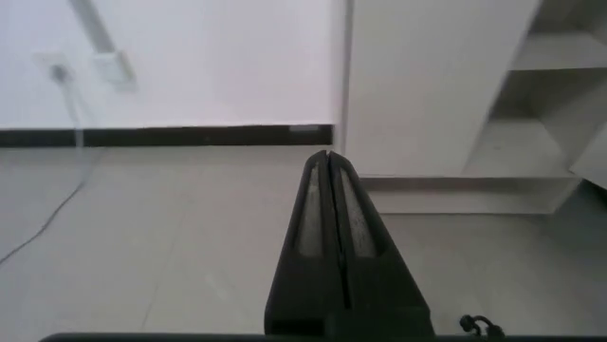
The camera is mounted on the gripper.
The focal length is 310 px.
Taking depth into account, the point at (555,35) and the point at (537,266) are 48.3 centimetres apart.
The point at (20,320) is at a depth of 65.2 centimetres.
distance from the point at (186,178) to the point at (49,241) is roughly 36.1 centimetres
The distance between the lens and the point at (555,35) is 60.6 centimetres.
